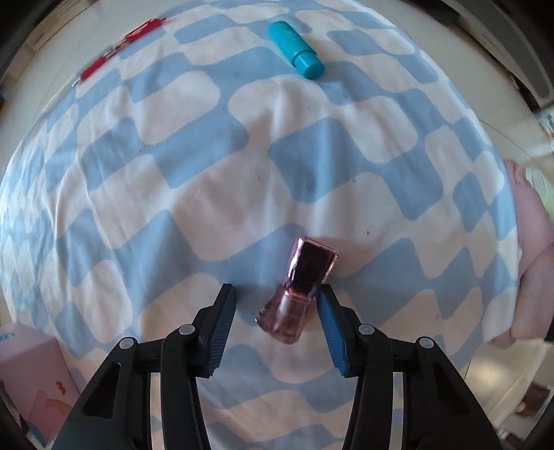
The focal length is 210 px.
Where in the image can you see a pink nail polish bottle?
(289, 298)

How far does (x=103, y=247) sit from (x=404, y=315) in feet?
0.901

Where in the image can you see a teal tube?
[296, 48]

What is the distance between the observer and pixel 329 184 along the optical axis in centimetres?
14.7

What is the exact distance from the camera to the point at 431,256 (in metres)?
0.151

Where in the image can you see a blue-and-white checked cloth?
(166, 144)

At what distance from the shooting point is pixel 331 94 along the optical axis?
0.153 meters

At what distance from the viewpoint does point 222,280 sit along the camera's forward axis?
0.502 ft

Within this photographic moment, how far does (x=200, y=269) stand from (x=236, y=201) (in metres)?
0.057

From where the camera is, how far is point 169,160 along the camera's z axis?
0.151 m

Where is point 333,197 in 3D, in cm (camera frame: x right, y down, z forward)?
(4.2, -2.4, 14.8)

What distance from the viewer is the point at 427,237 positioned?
15.3 centimetres

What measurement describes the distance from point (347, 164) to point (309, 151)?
1.20 inches

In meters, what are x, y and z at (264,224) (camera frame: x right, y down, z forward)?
(-0.007, -0.004, 0.150)

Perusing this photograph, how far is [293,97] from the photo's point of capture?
15.0 centimetres

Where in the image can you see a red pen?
(117, 48)

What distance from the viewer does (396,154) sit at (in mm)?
151

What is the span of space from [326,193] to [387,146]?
0.072 m
